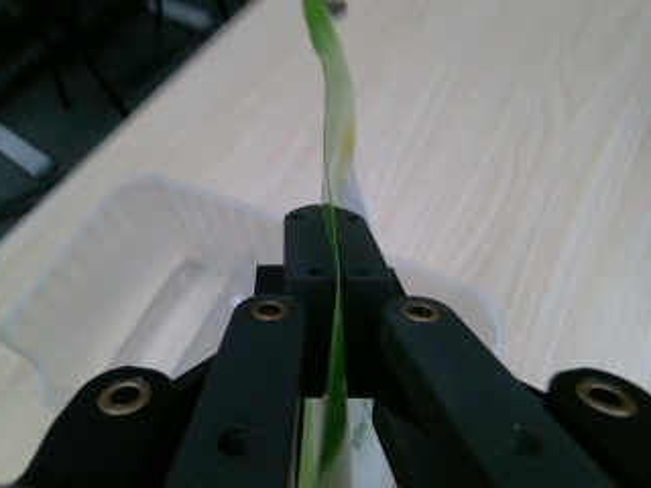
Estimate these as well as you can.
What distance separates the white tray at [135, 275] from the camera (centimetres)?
31.1
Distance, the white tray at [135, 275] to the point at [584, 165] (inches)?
14.0
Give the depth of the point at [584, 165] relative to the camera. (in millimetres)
361
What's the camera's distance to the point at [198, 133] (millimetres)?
410
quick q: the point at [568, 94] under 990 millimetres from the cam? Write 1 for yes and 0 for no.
1
